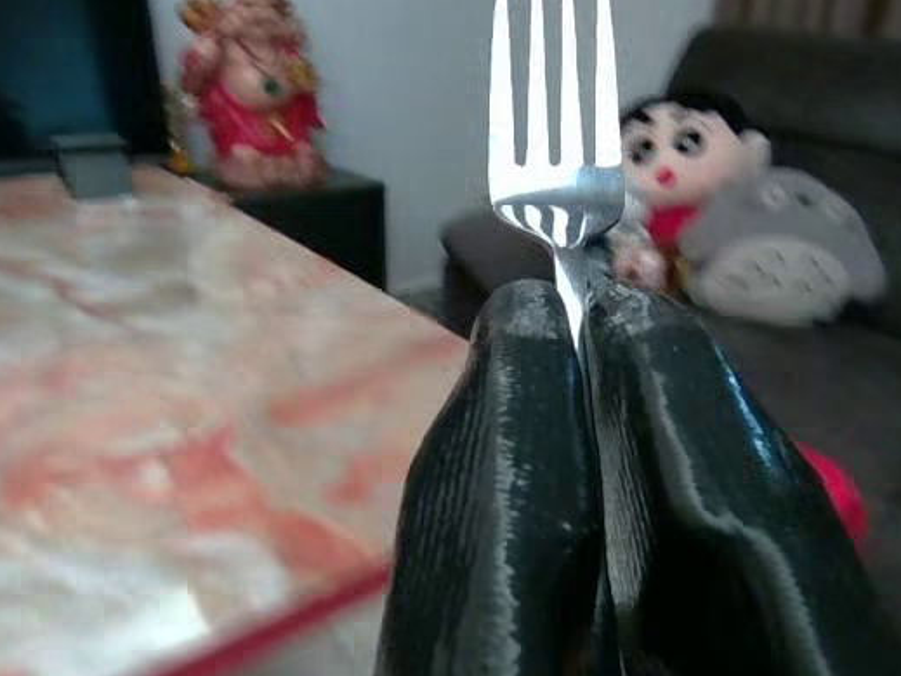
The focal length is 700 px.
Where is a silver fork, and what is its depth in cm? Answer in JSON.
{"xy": [566, 204], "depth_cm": 11.3}
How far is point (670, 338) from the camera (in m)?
0.073
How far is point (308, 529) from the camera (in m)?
0.273
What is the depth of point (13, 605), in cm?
23.5
